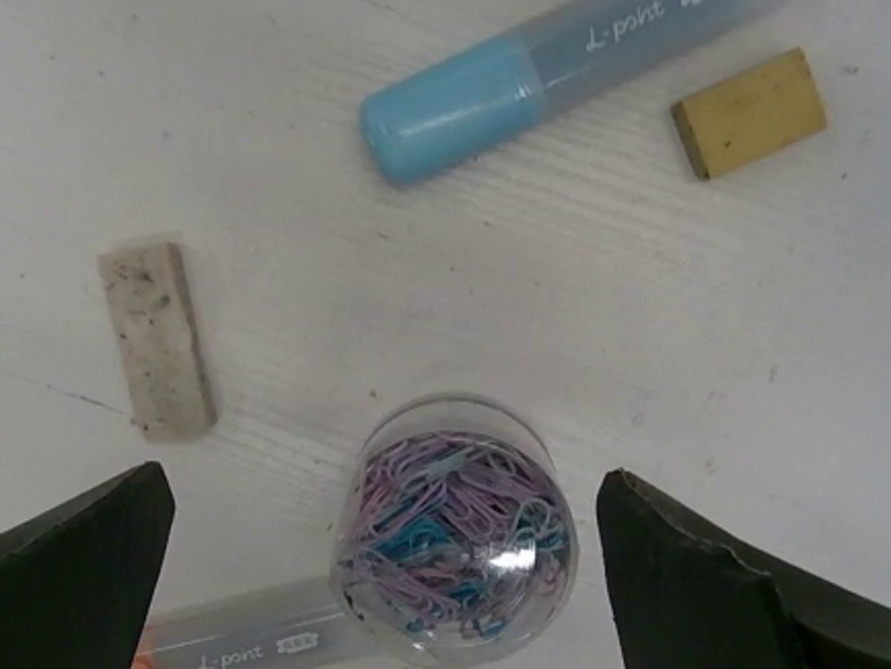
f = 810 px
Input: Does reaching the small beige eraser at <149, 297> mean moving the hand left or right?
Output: Left
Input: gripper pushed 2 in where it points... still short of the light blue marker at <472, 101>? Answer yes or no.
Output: Yes
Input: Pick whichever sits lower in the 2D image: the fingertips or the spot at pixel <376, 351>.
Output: The fingertips
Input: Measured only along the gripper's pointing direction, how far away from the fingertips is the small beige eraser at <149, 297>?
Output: Approx. 80 mm
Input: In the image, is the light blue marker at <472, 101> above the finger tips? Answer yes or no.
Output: Yes
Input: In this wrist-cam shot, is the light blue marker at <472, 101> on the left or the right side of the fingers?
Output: Right
